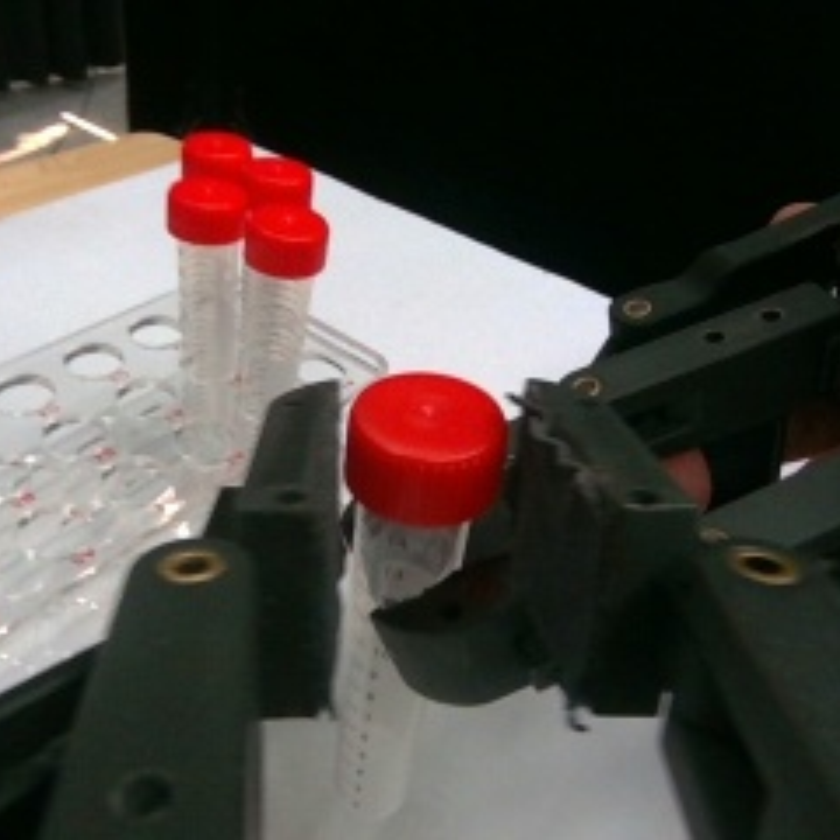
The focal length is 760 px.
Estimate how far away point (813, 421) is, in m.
0.158
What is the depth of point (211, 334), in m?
0.222
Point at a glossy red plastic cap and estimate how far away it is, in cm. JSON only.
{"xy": [204, 201], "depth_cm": 19.3}
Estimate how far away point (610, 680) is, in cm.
7.9
